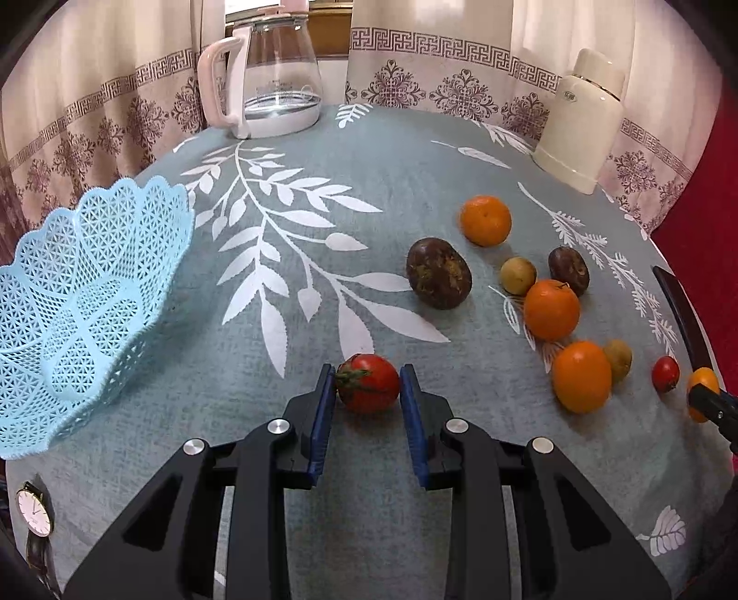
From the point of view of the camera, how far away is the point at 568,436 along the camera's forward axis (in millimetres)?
112

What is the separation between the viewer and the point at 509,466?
0.061 metres

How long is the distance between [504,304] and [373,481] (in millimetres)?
133

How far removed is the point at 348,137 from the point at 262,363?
12.21 inches

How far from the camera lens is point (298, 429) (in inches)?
3.07

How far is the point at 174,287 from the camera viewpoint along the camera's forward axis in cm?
15.8

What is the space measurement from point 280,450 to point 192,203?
237 mm

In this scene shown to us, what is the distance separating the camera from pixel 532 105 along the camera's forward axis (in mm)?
447

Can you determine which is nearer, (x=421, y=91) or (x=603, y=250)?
(x=603, y=250)

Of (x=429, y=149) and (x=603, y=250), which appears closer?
(x=603, y=250)

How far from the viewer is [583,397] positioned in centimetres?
10.8

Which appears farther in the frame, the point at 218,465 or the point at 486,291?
the point at 486,291

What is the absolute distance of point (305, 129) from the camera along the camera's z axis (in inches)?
13.61

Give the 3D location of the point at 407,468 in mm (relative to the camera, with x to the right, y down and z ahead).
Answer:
(18, 71, 105)

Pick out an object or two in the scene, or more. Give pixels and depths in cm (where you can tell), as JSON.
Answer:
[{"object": "basket", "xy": [69, 296]}, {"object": "small tomato", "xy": [369, 382], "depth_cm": 10.6}, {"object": "desk", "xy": [323, 153], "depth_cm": 28.5}]

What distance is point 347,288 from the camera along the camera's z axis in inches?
6.59

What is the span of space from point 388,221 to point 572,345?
0.156m

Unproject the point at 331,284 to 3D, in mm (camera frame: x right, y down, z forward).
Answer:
(-20, -11, 169)
